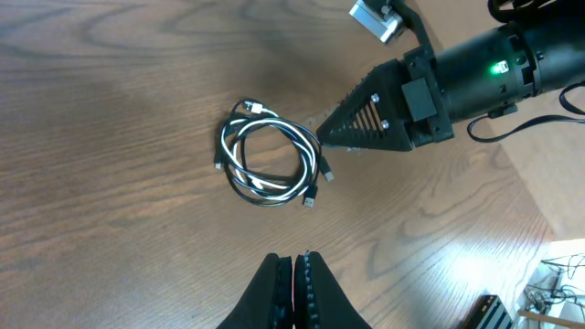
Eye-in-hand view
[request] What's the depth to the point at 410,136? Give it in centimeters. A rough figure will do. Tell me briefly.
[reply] 22 centimetres.
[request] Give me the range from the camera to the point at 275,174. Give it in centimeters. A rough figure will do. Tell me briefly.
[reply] Depth: 43 centimetres.
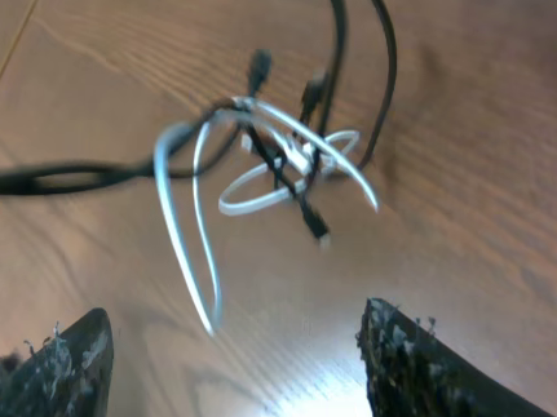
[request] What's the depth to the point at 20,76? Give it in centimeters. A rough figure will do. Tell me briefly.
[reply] 62 centimetres.
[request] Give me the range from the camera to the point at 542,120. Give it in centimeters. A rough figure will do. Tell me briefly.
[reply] Depth: 30 centimetres.
